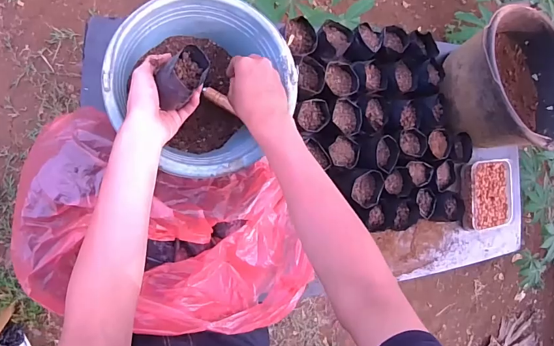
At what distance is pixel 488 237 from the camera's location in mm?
872

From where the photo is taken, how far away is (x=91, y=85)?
591mm

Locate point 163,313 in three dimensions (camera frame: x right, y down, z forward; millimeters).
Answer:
(-147, 196, 512)

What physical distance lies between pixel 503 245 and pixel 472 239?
128 millimetres

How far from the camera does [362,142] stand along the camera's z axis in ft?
2.305

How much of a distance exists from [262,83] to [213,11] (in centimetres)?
13.9

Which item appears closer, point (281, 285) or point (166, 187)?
point (166, 187)

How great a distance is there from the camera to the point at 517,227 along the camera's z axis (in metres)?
0.906

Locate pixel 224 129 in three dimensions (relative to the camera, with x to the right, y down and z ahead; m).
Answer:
(-0.080, -0.067, 0.615)

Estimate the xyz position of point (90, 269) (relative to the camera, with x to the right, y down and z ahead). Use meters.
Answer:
(-0.185, 0.103, 0.370)

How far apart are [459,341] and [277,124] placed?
80.10 inches

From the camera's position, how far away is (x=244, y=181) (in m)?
0.591

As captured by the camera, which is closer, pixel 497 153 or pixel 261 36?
pixel 261 36

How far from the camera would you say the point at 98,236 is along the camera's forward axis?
38.9 cm

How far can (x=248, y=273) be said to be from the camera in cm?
64.1

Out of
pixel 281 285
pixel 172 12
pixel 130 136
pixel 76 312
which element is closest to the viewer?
pixel 76 312

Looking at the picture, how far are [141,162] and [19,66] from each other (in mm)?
1181

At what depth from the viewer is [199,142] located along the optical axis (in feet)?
1.942

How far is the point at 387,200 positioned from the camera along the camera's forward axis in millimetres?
703

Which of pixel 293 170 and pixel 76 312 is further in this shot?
pixel 293 170

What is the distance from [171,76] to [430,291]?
1.724 meters

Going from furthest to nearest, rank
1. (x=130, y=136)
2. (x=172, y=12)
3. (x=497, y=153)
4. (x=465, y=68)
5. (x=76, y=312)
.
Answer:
1. (x=497, y=153)
2. (x=465, y=68)
3. (x=172, y=12)
4. (x=130, y=136)
5. (x=76, y=312)

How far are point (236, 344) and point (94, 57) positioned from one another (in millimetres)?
537
